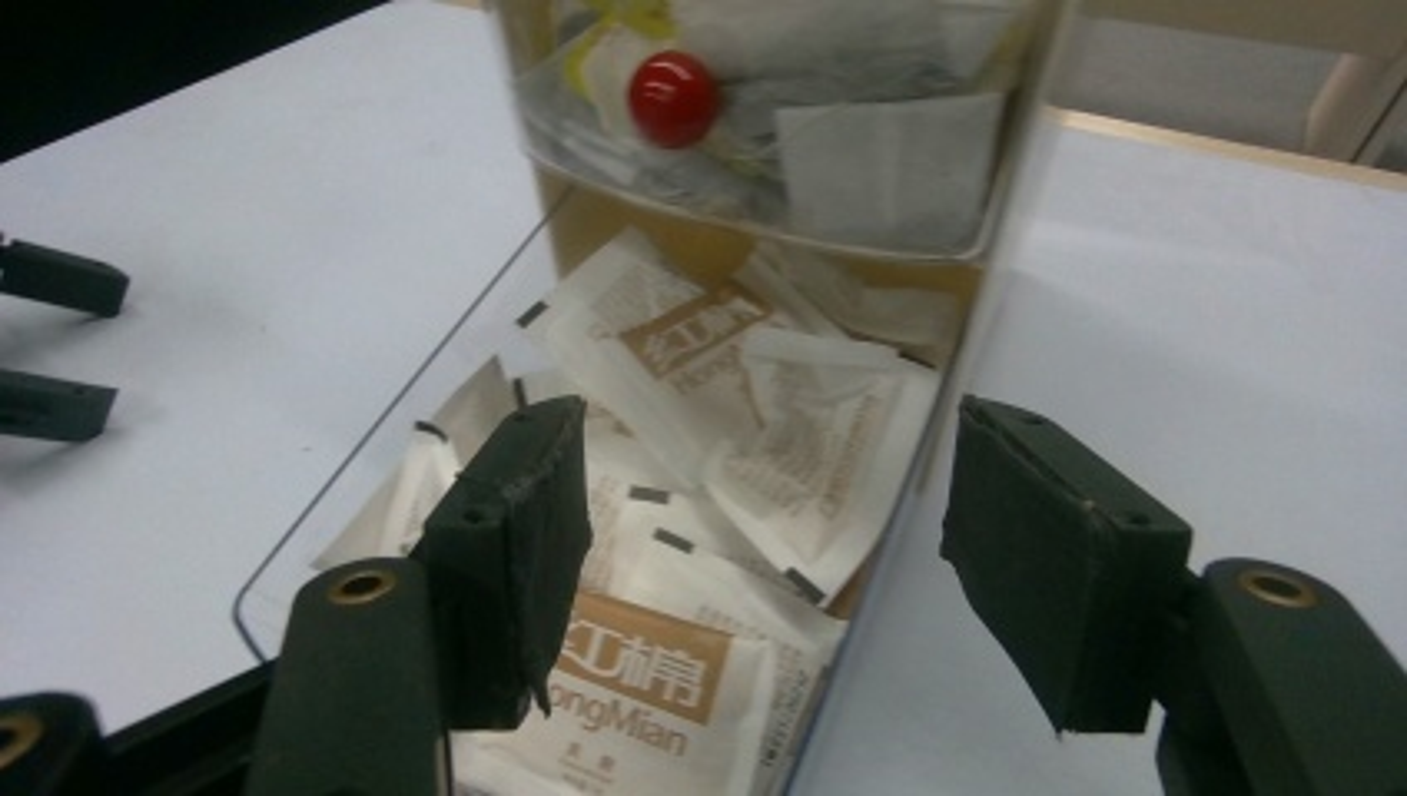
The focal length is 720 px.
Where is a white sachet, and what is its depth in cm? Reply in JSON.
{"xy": [804, 482], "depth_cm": 16.6}
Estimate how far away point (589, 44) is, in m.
0.153
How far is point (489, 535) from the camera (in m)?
0.068
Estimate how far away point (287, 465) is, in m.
0.256
